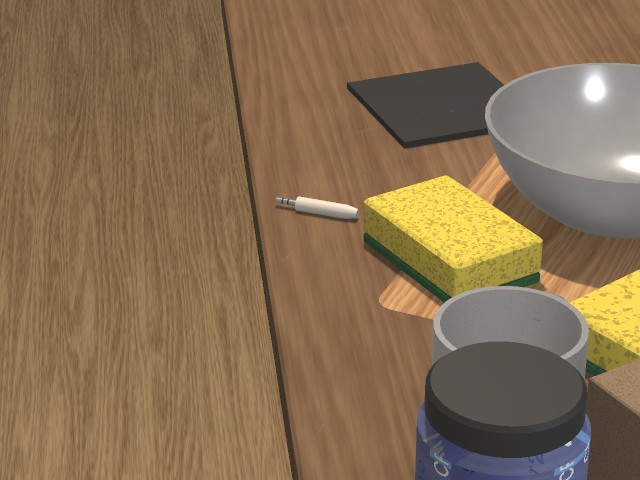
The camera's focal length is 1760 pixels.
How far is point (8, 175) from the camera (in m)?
2.677
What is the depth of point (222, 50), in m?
3.097
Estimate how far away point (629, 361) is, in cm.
88.9
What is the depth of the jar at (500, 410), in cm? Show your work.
Real span ~ 6.9 cm
Endpoints: (419, 410), (585, 410)
Span in the image = 585 - 419 = 166 px
Depth = focal length * real span / span in the image = 1760 * 6.9 / 166 = 73.2 cm
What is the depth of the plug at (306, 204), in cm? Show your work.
Real span ~ 5.3 cm
Endpoints: (275, 199), (358, 213)
Span in the image = sqrt((358 - 275)**2 + (213 - 199)**2) = 84 px
Depth = focal length * real span / span in the image = 1760 * 5.3 / 84 = 111.0 cm
